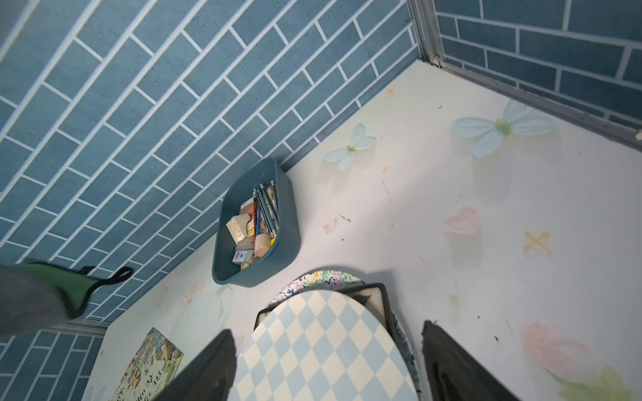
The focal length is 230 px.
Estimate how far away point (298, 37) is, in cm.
41.1
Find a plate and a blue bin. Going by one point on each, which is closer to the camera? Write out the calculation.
Plate: at (319, 351), depth: about 27.2 cm
Blue bin: at (266, 171), depth: about 52.8 cm
Comparison: 27.2 < 52.8
Closer: plate
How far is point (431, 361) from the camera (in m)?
0.080
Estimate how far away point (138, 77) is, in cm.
38.7
